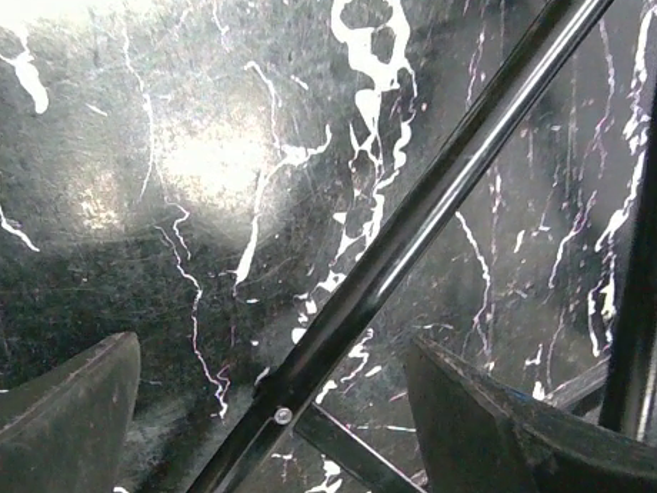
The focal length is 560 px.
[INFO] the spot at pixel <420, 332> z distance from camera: 21 centimetres.
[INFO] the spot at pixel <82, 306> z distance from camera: 14 centimetres.
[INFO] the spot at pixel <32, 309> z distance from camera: 13 centimetres.
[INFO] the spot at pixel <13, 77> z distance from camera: 11 centimetres.
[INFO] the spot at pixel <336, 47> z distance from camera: 16 centimetres.
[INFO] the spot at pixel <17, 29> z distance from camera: 11 centimetres.
